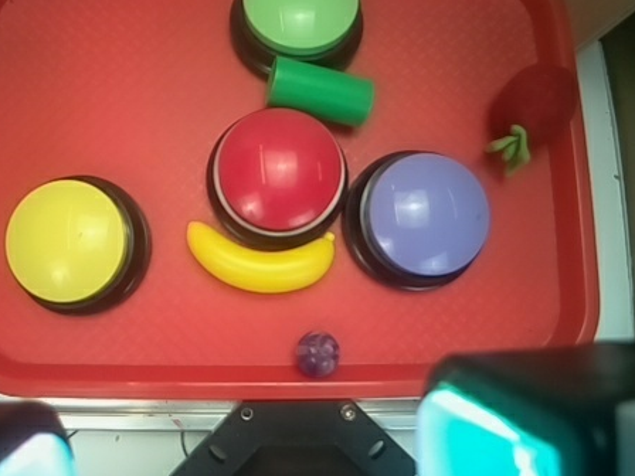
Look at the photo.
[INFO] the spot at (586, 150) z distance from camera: 12 inches
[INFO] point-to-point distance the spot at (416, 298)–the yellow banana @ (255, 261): 4 inches
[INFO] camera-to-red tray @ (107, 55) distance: 11 inches
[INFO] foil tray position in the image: no foil tray in this image
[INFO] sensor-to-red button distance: 10 inches
